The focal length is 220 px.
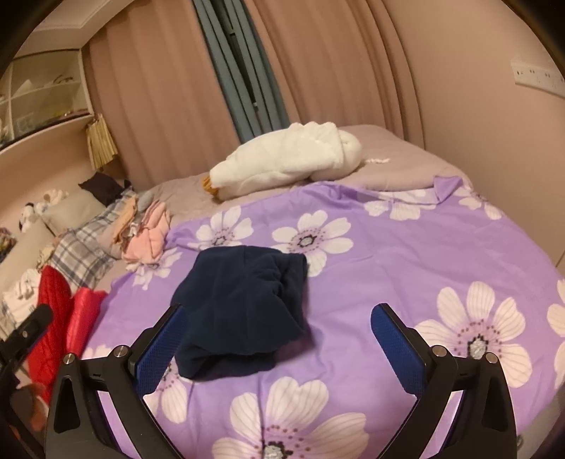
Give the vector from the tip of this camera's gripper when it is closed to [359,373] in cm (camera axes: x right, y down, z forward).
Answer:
(10.6, 13.9, 12.9)

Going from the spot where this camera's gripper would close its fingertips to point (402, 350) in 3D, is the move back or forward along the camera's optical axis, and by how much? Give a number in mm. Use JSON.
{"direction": "back", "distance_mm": 52}

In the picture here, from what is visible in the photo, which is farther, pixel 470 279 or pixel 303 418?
pixel 470 279

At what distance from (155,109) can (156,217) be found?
95.6 centimetres

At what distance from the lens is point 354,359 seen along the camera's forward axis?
278 millimetres

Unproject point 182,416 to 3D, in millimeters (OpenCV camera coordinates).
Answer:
(-179, 305, 280)

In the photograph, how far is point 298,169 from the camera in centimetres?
63.9

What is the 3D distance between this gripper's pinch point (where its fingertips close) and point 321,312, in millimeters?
260

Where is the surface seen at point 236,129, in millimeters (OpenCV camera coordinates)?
(-286, -734, 1230)

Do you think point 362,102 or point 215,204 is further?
point 362,102

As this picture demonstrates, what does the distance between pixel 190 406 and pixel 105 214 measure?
4.196 ft

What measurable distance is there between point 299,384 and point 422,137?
1.51m

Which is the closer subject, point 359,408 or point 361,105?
point 359,408

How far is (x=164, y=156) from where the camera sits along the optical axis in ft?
4.32

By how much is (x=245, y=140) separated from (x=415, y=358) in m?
1.40

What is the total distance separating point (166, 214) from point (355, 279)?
752 millimetres

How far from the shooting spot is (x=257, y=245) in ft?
1.99

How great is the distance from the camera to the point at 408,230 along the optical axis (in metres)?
0.45

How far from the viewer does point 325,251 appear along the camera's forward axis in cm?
48.9

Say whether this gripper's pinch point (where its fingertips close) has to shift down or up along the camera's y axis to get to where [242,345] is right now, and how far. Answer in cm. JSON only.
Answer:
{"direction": "down", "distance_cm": 10.3}

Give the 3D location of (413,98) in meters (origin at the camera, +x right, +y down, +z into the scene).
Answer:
(0.809, -0.909, 0.948)

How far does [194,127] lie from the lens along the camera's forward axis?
1.22 meters

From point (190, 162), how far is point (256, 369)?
1428 millimetres

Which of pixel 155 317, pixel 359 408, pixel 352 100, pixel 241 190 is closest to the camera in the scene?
pixel 359 408

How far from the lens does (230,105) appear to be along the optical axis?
1.11 m

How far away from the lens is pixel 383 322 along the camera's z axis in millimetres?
96

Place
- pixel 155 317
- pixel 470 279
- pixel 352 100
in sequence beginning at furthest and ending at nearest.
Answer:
1. pixel 352 100
2. pixel 155 317
3. pixel 470 279
